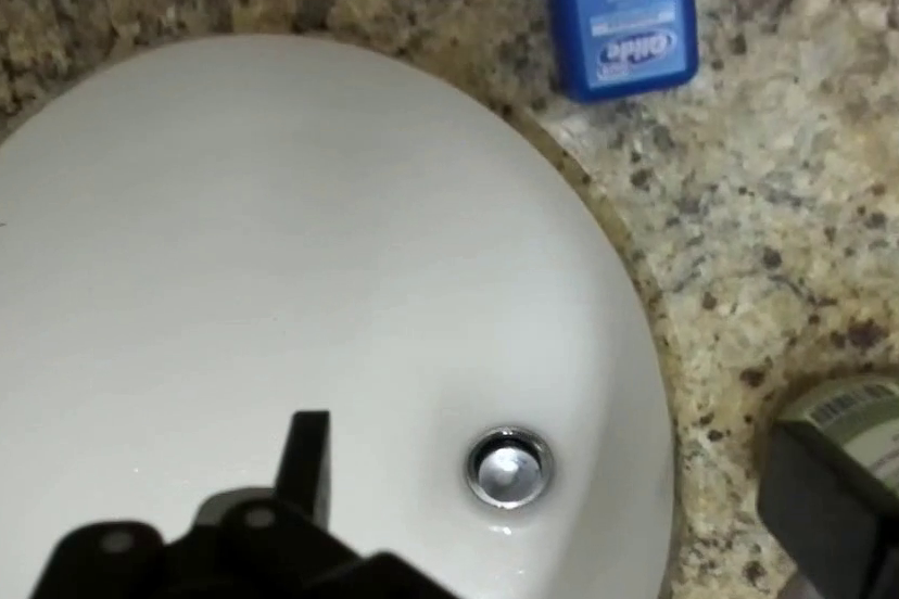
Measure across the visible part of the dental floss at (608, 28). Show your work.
Actual size: about 4.3 cm
Opposite edges: (552, 31), (696, 24)
Apparent size = sqrt((696 - 552)^2 + (31 - 24)^2) = 144 px
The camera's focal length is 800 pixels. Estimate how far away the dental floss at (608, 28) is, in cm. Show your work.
Depth = focal length * actual size / apparent size = 800 * 4.3 / 144 = 23.9 cm
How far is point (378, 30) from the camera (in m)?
0.263
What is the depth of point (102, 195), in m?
0.306
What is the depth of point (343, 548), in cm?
10.8
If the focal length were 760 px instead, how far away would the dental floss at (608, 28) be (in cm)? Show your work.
Depth = focal length * actual size / apparent size = 760 * 4.3 / 144 = 22.7 cm
